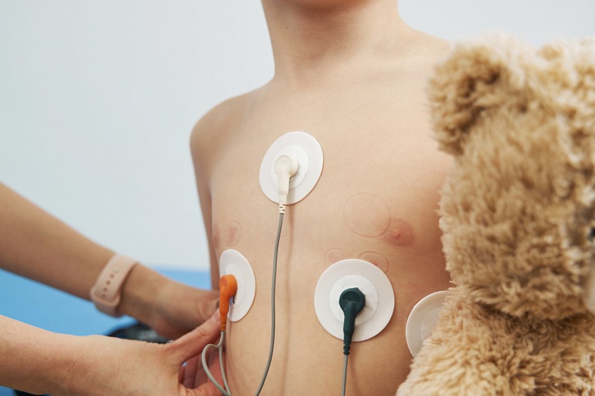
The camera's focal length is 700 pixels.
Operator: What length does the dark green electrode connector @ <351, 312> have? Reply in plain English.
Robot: About 3.8 cm, I think.
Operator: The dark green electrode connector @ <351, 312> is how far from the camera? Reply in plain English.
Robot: Around 39.5 cm.
